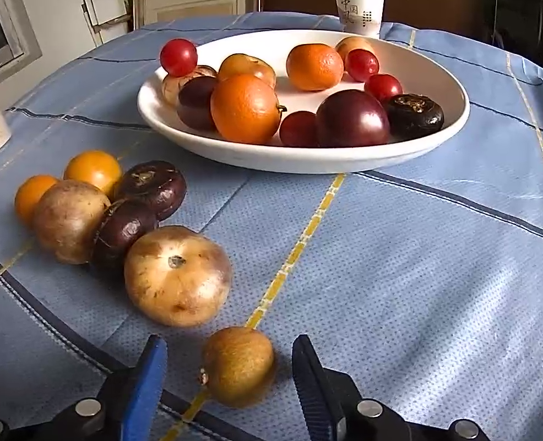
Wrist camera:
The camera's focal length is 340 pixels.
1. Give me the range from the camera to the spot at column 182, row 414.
about 4 in
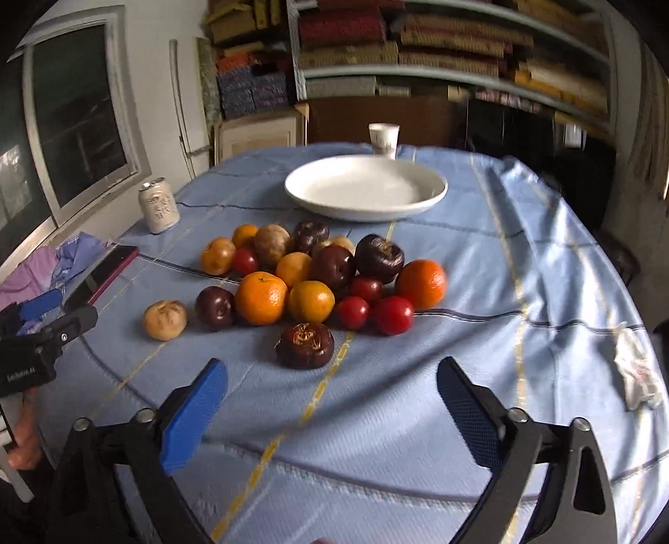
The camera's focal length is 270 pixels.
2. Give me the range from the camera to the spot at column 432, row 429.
about 5 in
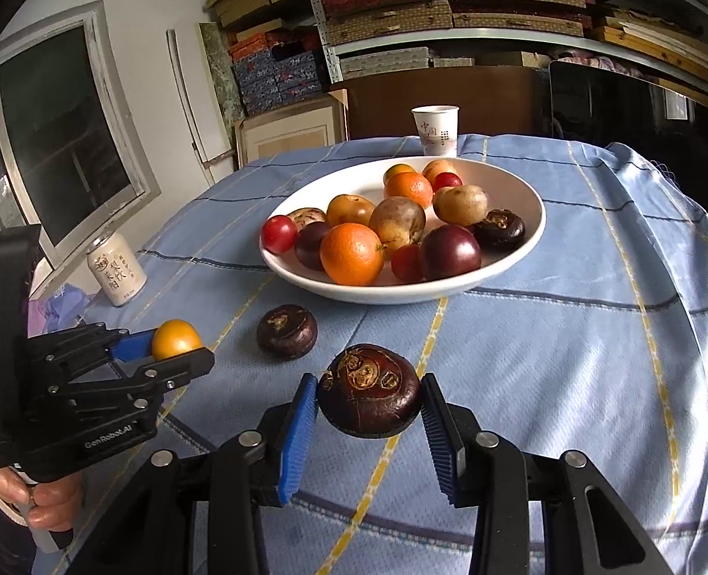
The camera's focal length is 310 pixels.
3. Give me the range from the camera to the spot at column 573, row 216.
about 10 in
